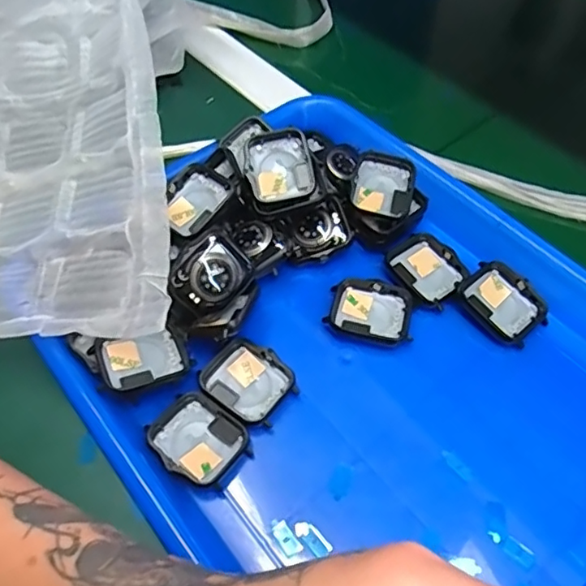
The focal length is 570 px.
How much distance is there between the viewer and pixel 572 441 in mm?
285

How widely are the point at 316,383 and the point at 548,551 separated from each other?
131mm

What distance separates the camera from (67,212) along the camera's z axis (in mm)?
319

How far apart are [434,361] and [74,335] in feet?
0.621

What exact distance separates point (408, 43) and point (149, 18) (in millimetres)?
1392

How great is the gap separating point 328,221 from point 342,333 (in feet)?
0.234

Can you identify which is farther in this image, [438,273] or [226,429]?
[438,273]

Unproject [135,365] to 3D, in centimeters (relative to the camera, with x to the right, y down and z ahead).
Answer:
(-8.2, 3.8, 29.7)

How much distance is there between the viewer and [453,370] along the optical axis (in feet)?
1.000

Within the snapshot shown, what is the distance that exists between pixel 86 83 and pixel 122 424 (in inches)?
8.08

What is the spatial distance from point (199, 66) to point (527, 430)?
0.353 m

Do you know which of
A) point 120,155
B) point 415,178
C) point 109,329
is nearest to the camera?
point 109,329

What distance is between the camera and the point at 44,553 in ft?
0.628

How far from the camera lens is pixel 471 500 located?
27.1cm

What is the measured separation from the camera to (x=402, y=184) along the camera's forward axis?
356mm

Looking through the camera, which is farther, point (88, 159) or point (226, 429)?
point (88, 159)

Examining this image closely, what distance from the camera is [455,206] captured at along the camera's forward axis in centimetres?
34.9

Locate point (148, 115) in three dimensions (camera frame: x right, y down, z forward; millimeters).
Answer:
(-76, -94, 303)

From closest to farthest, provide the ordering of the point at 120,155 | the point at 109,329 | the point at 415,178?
the point at 109,329 → the point at 120,155 → the point at 415,178

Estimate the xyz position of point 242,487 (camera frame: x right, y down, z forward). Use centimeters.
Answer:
(-2.5, 9.6, 28.5)

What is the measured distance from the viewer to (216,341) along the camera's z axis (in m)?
0.309

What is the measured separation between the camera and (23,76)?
354 mm
